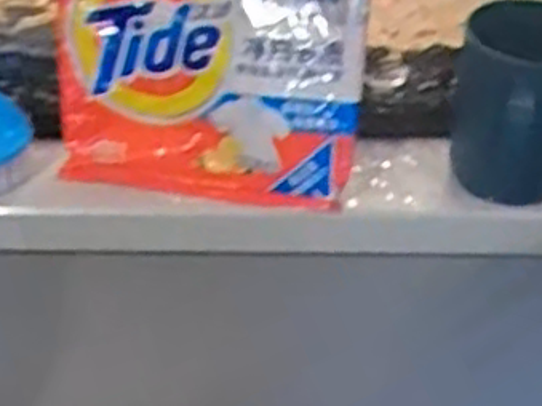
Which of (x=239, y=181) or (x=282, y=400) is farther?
(x=282, y=400)

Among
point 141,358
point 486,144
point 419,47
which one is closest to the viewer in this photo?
point 486,144

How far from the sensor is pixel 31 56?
61.0cm

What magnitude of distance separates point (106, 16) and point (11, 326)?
0.765 ft

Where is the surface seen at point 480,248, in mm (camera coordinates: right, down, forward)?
(137, 30, 620)

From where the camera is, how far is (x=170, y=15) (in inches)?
21.85

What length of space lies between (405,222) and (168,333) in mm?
188

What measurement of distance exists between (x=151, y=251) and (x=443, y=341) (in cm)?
23.5

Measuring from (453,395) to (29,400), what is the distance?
324 mm

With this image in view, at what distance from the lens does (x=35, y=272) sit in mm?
624

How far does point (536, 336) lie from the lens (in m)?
0.690

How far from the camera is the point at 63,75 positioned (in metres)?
0.595

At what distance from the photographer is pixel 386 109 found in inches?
25.31

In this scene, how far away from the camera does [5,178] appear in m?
0.600

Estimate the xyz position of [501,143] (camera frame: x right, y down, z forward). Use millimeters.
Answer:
(132, -35, 544)

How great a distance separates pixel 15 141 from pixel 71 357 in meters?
0.175

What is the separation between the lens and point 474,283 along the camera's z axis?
65.1 cm

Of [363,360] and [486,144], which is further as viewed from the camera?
[363,360]

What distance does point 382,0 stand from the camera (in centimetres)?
57.8

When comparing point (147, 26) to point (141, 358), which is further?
point (141, 358)

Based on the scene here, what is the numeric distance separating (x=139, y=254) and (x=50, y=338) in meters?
0.105

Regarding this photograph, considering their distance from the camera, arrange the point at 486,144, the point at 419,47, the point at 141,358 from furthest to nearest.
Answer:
the point at 141,358 > the point at 419,47 > the point at 486,144

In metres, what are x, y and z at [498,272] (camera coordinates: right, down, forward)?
(0.153, 0.047, 0.641)
